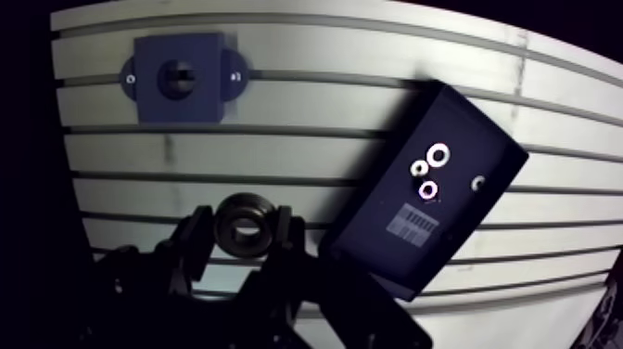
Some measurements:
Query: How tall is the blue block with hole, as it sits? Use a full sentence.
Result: In this pose, the height of the blue block with hole is 2.6 cm.
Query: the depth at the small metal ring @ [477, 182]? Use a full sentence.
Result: In this image, the depth of the small metal ring @ [477, 182] is roughly 34.4 cm.
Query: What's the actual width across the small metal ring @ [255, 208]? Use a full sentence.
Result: To grasp the small metal ring @ [255, 208], the gripper must open about 2.6 cm.
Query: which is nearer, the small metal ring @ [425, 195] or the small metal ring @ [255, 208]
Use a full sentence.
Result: Weighing the small metal ring @ [425, 195] against the small metal ring @ [255, 208] for camera distance, the nearer is the small metal ring @ [255, 208].
